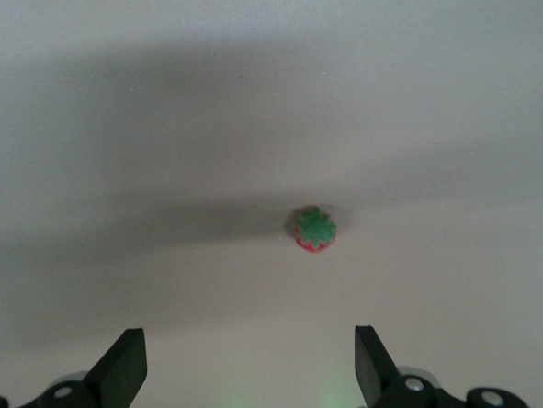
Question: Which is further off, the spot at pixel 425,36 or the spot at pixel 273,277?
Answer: The spot at pixel 273,277

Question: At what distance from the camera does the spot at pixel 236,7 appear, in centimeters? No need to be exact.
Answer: 21 cm

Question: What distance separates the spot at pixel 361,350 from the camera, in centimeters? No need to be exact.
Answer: 14 cm

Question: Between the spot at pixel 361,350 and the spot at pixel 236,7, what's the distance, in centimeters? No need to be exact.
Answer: 20 cm

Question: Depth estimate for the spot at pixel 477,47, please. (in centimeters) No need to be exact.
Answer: 22 cm

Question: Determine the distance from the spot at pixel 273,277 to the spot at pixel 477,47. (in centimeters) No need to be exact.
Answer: 23 cm

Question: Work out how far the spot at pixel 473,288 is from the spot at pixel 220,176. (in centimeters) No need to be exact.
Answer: 25 cm

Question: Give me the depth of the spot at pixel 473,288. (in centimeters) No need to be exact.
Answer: 33 cm

